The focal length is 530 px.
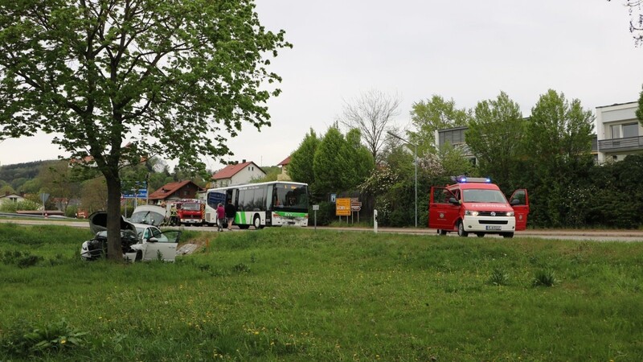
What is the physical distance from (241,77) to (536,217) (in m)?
23.1

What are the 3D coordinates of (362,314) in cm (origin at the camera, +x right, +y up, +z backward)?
(59, -191, -760)

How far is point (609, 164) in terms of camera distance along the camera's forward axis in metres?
29.8

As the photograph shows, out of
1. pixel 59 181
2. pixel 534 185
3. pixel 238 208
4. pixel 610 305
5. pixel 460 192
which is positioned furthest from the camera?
pixel 238 208

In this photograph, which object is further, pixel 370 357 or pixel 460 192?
pixel 460 192

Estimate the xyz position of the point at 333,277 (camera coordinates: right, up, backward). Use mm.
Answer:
(259, -2137, -11852)

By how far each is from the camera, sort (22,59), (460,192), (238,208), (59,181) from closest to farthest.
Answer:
(22,59), (59,181), (460,192), (238,208)

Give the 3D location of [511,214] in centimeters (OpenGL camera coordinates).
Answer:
(630, -111, -1766)

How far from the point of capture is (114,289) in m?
10.9

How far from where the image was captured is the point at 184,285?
11.3 meters

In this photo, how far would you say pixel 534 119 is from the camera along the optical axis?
33125mm

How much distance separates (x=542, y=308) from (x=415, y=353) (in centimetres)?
287

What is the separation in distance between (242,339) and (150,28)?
33.3 feet

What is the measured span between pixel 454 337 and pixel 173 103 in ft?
32.4

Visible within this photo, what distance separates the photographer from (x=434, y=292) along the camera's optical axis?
9266 mm

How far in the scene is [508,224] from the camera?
57.7 ft

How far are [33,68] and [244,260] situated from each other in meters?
7.65

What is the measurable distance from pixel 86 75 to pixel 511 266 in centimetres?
1108

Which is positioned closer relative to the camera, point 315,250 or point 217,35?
point 217,35

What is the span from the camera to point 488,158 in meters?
36.0

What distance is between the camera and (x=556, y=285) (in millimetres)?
9609

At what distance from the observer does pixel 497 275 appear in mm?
10047

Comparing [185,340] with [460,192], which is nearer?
[185,340]
